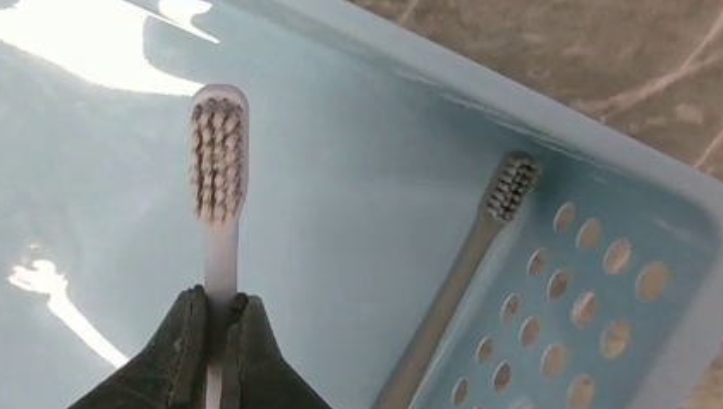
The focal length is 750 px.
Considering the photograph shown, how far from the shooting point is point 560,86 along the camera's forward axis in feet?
0.74

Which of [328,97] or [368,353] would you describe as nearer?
[328,97]

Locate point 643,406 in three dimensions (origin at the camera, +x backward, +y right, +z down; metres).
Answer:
(-0.159, 0.056, 0.041)

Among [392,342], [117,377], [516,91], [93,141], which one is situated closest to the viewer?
[117,377]

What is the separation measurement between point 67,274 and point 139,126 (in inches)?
2.12

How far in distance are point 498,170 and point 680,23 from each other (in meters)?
0.06

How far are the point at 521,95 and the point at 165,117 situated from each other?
11.5cm

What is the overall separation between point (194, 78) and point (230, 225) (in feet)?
0.33

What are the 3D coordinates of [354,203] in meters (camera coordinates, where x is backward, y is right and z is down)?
(-0.228, -0.003, 0.000)

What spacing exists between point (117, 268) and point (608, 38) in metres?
0.16

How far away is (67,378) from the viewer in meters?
0.23

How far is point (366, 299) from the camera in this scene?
0.24m

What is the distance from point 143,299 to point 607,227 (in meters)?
0.14

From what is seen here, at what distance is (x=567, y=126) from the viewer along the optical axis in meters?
0.14

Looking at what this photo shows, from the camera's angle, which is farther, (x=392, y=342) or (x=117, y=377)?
(x=392, y=342)

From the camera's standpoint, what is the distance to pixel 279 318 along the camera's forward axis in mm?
236

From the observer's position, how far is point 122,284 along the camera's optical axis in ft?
0.75

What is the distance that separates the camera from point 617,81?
22.8cm

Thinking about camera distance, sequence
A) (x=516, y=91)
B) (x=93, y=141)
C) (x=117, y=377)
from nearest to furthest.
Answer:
(x=117, y=377) < (x=516, y=91) < (x=93, y=141)

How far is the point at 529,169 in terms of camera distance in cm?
22.6

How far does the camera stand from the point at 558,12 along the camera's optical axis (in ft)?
0.73

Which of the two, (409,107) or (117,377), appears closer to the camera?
(117,377)

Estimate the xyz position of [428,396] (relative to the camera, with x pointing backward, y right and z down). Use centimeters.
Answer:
(-23.9, 2.0, 6.0)
